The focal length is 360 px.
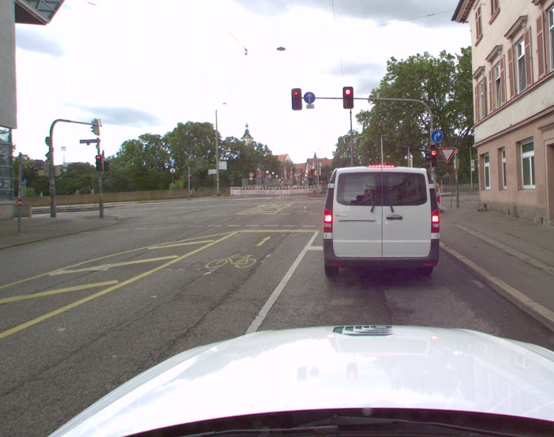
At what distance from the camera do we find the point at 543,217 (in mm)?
10123

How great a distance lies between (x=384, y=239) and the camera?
17.4ft

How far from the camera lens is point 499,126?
1359cm

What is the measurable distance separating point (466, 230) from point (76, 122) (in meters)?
25.9

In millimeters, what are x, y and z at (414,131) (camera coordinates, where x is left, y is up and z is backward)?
(-15630, 9663, -38202)

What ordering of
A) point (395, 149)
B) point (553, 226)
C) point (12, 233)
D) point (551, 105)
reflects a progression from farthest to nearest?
point (395, 149) → point (12, 233) → point (553, 226) → point (551, 105)

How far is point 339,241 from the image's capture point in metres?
5.56

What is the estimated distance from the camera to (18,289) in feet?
22.2

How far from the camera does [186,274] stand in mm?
7047

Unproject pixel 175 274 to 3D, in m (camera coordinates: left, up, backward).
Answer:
(1.69, -0.96, -7.13)

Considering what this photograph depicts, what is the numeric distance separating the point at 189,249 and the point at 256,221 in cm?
592

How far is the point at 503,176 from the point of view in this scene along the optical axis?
1408cm

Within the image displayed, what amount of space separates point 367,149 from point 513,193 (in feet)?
114

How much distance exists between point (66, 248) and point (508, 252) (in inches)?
442

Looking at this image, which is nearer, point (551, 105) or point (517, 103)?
point (551, 105)

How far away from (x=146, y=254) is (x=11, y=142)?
19616 mm

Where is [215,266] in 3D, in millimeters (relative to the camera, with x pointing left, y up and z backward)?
(1087, -897, -7583)

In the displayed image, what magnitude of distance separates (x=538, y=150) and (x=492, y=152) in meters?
4.86

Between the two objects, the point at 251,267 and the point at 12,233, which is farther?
the point at 12,233

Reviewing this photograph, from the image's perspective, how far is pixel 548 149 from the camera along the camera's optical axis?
31.4ft

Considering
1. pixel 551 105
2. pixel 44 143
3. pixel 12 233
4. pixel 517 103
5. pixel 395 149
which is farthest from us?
pixel 395 149

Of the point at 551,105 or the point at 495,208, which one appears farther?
the point at 495,208

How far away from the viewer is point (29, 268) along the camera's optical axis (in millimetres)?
8622
